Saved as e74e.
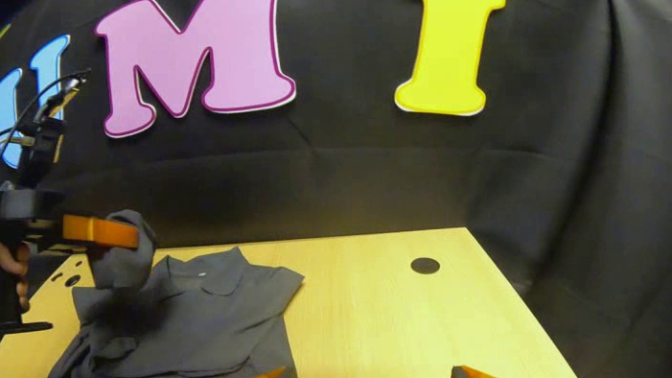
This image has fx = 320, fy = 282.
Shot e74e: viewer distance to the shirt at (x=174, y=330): 355 millimeters
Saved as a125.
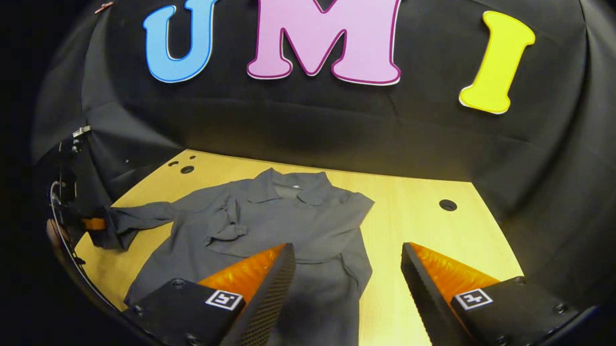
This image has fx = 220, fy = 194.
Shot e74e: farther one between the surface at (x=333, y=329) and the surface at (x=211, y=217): the surface at (x=211, y=217)
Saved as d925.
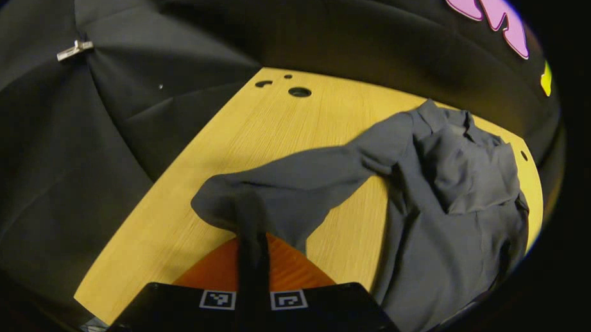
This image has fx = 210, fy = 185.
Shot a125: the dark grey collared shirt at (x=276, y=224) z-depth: 435 millimeters
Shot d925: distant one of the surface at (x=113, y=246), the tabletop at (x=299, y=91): the tabletop at (x=299, y=91)
